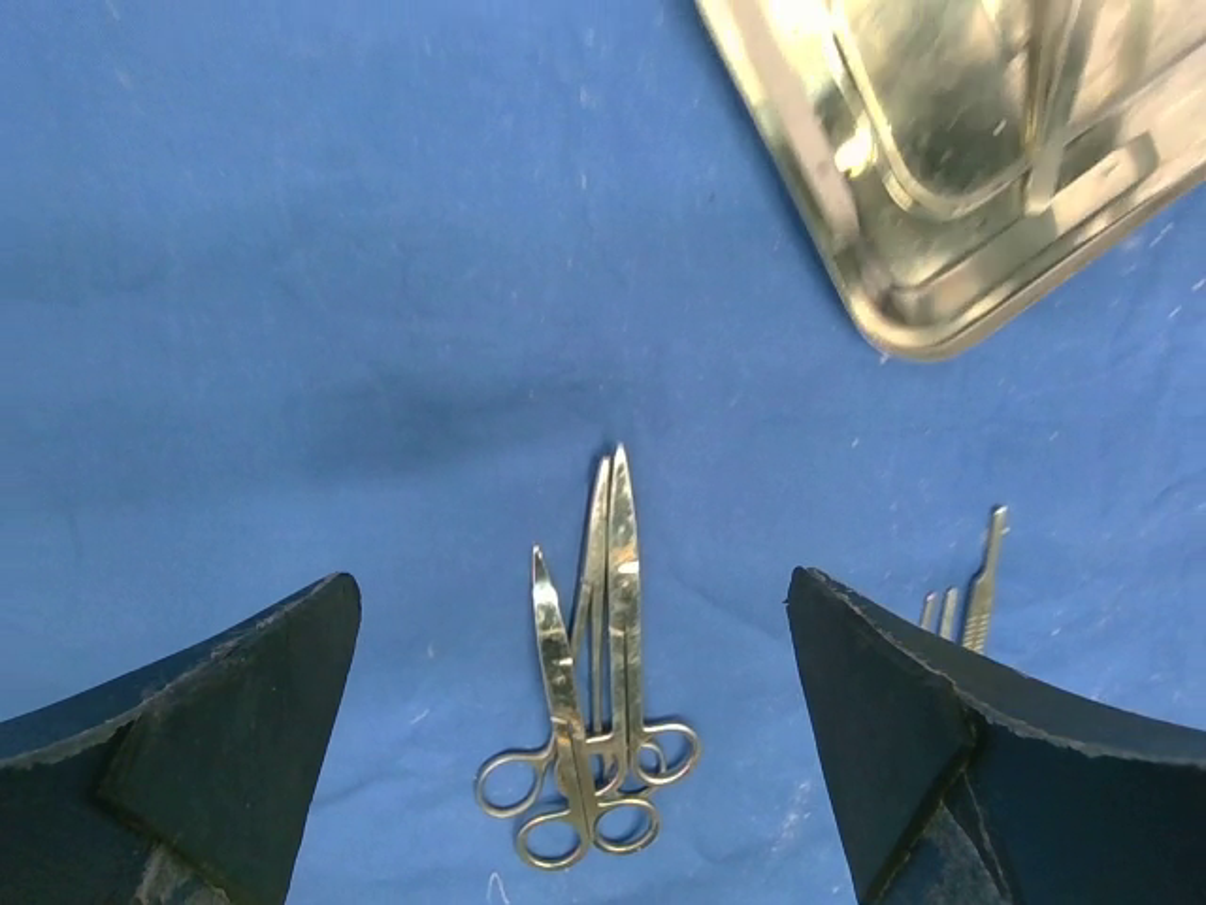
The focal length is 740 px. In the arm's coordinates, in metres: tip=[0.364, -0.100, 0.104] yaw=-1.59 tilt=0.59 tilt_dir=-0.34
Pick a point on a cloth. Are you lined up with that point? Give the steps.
Cloth: pixel (353, 264)
Spot straight below the gripper: (528, 465)
Offset right in the image ≈ -0.046 m
Offset up in the image ≈ 0.059 m
Image right, in the arm's axes = (cos(yaw), sin(yaw)) = (cos(-1.59), sin(-1.59)) = (-0.019, -1.000)
Image up, in the arm's axes = (-sin(yaw), cos(yaw)) = (1.000, -0.019)
Move = offset right × image right + offset up × image up = -0.046 × (-0.019, -1.000) + 0.059 × (1.000, -0.019) = (0.060, 0.045) m
Target = tip + move = (0.364, -0.100) + (0.060, 0.045) = (0.424, -0.055) m
Distance to move = √(0.060² + 0.045²) = 0.075 m
Lined up (within 0.02 m)? 0.075 ≥ 0.02, so no
